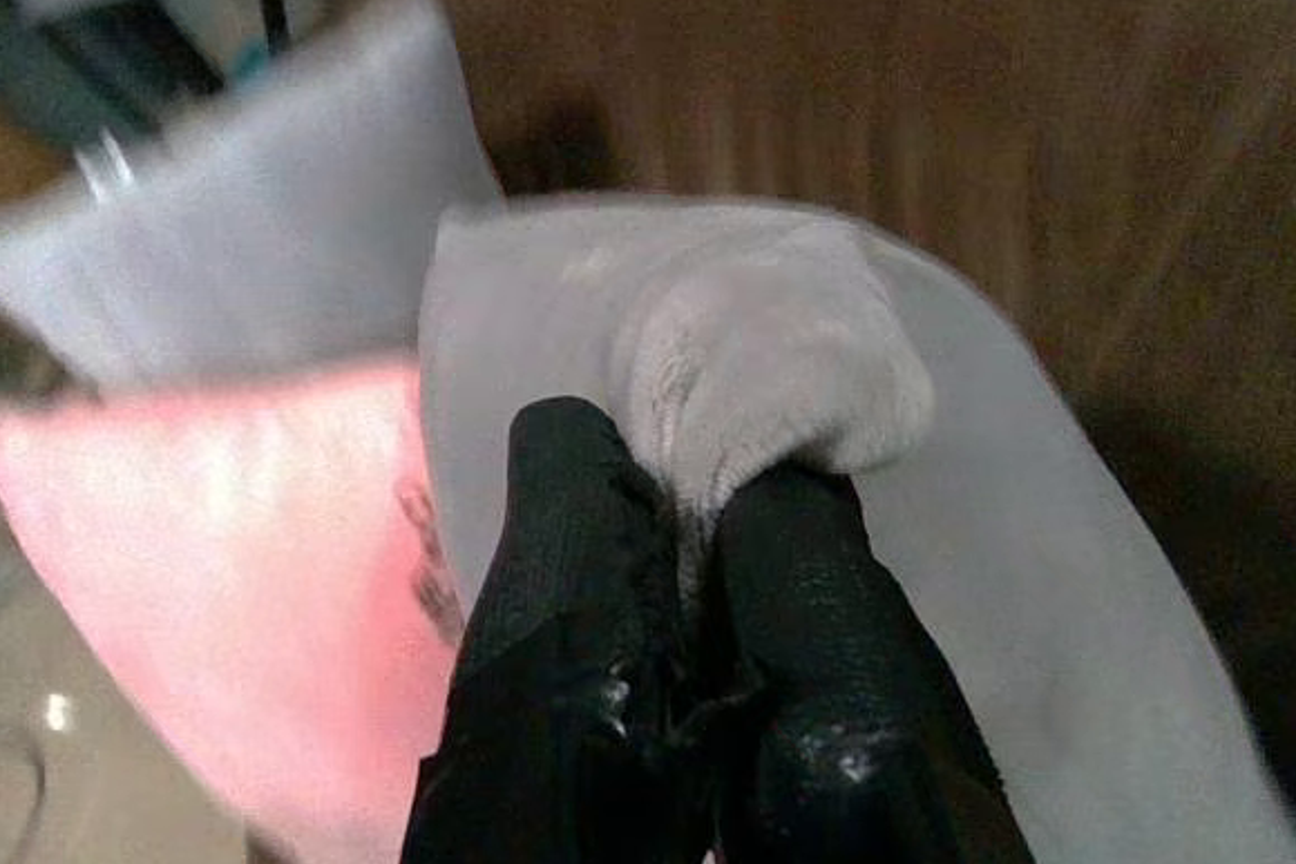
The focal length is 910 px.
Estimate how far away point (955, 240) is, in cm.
42.6
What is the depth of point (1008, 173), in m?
0.398
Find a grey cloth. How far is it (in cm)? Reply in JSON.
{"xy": [269, 240], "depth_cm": 42.2}
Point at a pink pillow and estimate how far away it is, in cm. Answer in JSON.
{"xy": [233, 541], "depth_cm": 35.2}
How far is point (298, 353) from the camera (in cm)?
44.0
